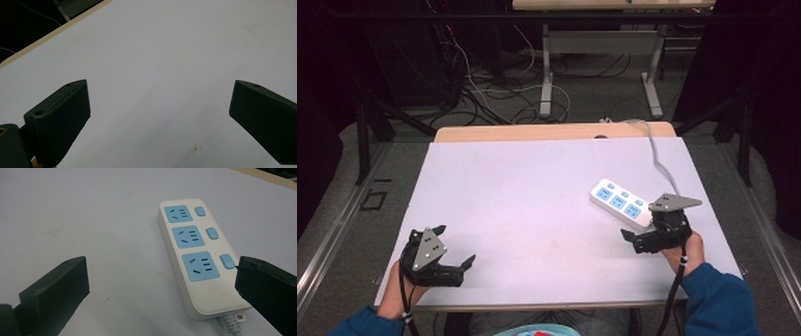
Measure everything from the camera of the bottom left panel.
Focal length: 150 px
Let's figure out how wide the power strip at (196,255) is. Give it in millimetres.
73 millimetres
In this picture, how far from the camera is the power strip at (196,255) (millimetres)?
175 millimetres
